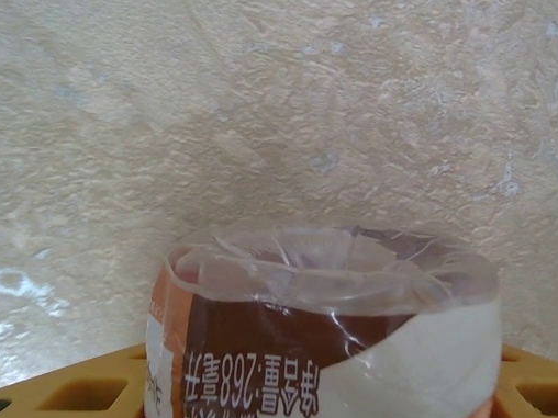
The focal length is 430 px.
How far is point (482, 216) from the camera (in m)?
0.111
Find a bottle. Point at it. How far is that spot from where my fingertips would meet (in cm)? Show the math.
Where the fingertips would meet: pixel (323, 353), depth ≈ 9.4 cm
Bottle: pixel (323, 312), depth ≈ 5.6 cm
Forward = object depth − fingertip depth = 5.6 − 9.4 = -3.8 cm
Right of the fingertips ≈ 0.0 cm
Down from the fingertips ≈ -1.9 cm
Distance = √(forward² + right² + down²) = √((-3.8)² + 0.0² + (-1.9)²) = 4.2 cm
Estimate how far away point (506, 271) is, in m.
0.114
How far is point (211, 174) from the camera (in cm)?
10.1
